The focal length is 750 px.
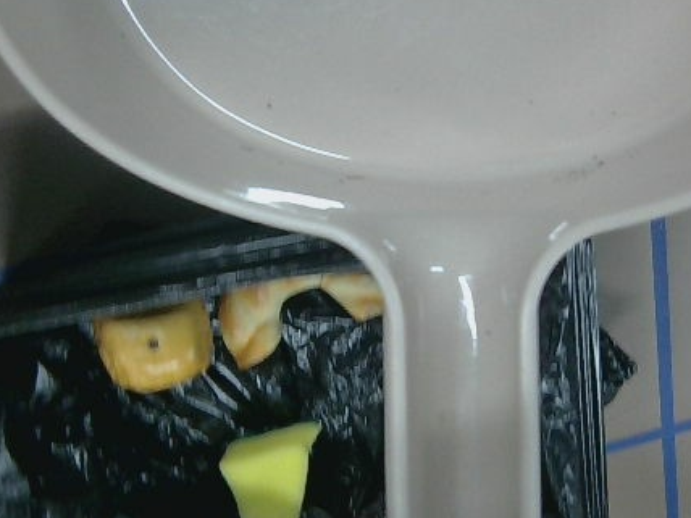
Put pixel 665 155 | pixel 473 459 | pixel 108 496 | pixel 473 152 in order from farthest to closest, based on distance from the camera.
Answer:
pixel 108 496, pixel 473 152, pixel 665 155, pixel 473 459

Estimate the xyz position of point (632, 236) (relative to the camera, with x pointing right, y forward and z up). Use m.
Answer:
(0.184, 0.472, 0.015)

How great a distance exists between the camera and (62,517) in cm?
37.8

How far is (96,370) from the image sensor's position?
41.3 centimetres

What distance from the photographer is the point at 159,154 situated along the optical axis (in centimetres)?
16.1

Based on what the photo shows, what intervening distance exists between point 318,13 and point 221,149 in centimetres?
5.0

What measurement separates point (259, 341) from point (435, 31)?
26.9cm

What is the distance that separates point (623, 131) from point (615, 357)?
304 mm

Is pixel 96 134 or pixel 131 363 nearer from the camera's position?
pixel 96 134

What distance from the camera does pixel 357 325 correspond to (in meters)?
0.455

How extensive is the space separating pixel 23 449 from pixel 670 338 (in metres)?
0.403

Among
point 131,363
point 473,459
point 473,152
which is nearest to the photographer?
point 473,459

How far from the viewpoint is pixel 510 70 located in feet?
0.662

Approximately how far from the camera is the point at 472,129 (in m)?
0.203

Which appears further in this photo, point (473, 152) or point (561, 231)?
point (473, 152)

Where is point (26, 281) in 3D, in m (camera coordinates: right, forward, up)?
(-0.167, 0.409, -0.012)

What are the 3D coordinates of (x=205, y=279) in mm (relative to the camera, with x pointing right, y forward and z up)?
(-65, 358, -10)

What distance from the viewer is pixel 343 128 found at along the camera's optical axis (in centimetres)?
20.5

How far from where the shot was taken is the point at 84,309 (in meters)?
0.350

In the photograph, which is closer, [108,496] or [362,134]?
[362,134]

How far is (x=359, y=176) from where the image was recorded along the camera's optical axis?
0.196 metres

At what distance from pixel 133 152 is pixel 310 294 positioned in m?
0.298

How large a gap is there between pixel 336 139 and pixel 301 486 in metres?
0.295
